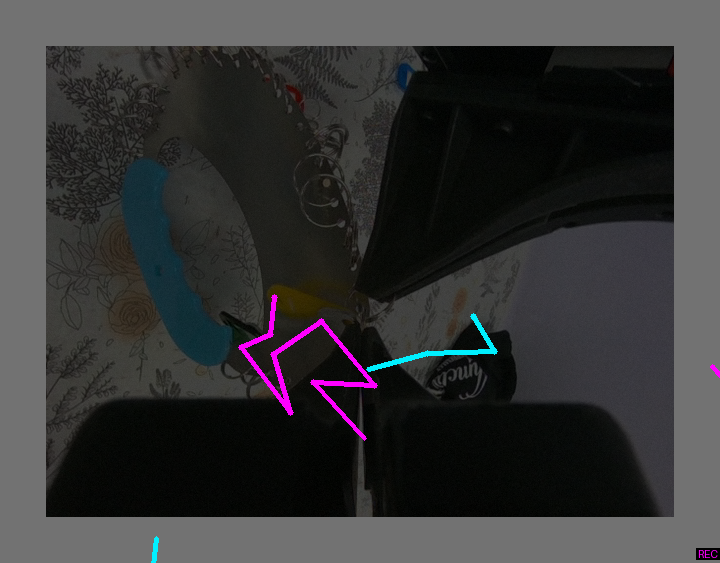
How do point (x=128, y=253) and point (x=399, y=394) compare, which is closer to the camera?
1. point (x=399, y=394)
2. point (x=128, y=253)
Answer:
1
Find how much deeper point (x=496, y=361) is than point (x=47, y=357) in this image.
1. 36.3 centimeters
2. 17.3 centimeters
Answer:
1
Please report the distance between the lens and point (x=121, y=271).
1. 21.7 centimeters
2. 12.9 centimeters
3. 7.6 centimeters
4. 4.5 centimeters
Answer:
1
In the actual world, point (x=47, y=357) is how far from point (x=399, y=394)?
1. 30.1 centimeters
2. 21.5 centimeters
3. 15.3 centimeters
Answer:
2
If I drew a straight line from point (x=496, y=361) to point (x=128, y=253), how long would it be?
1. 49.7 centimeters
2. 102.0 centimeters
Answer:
1
